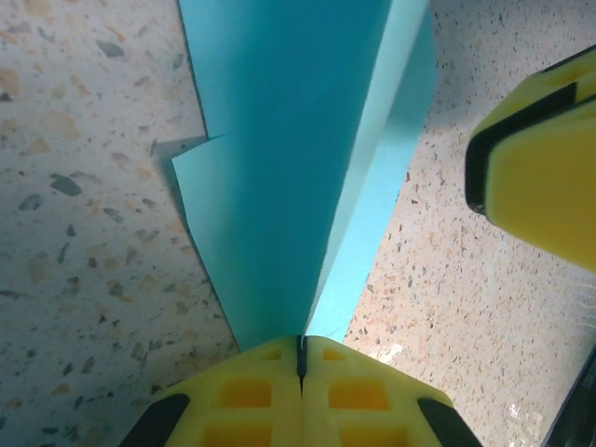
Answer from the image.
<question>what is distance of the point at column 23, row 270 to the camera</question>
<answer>6.1cm</answer>
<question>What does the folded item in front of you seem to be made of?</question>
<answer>Paper or thin card</answer>
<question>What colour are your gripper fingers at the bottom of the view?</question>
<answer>Yellow and black</answer>
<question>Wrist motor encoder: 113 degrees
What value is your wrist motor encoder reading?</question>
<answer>My wrist motor encoder is reading 113 degrees.</answer>
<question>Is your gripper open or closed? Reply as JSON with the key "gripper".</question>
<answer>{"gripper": "closed"}</answer>
